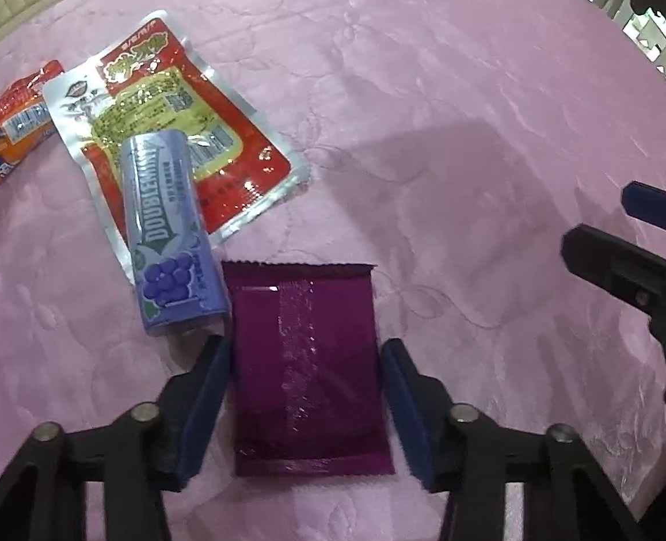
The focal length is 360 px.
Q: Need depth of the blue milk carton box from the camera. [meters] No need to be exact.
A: can't see any blue milk carton box
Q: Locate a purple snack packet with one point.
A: (307, 368)
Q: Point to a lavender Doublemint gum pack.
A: (169, 234)
